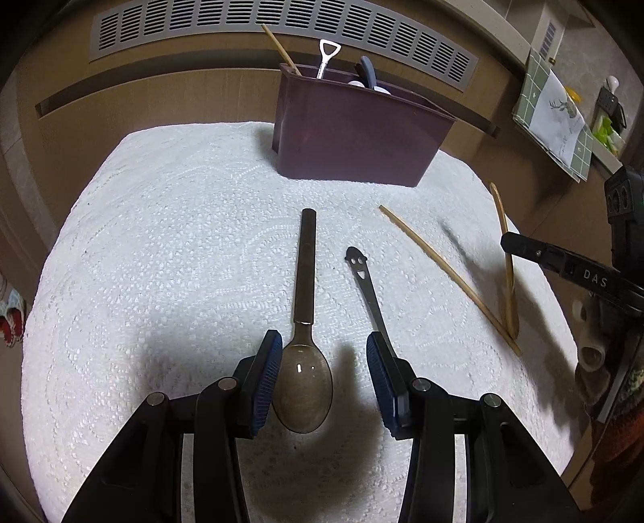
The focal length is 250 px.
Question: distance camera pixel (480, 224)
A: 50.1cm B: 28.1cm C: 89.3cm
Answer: B

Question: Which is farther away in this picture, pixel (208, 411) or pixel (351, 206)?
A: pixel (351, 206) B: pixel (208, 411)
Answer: A

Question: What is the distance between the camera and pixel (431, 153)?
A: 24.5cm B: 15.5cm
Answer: A

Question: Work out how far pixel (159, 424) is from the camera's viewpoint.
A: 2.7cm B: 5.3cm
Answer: B

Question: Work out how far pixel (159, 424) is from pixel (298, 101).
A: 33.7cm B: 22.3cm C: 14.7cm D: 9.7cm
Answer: B

